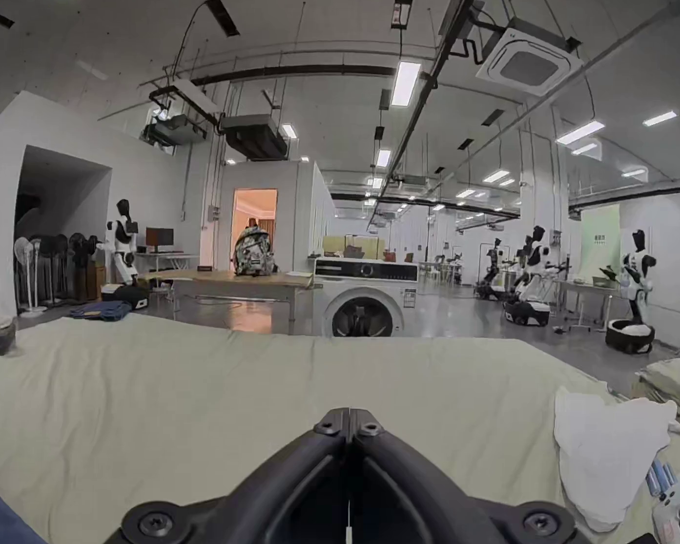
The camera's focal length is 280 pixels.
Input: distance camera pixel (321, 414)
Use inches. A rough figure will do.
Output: The camera is 19 inches from pixel (321, 414).
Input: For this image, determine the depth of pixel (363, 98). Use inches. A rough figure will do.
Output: Its depth is about 262 inches.
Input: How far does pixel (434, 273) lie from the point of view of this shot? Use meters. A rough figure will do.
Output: The depth is 7.25 meters.
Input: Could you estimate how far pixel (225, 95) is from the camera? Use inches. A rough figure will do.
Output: 205 inches from the camera.
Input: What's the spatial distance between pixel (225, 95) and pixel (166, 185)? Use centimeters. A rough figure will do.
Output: Close to 242 centimeters.
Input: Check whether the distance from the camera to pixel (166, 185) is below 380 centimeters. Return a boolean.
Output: False
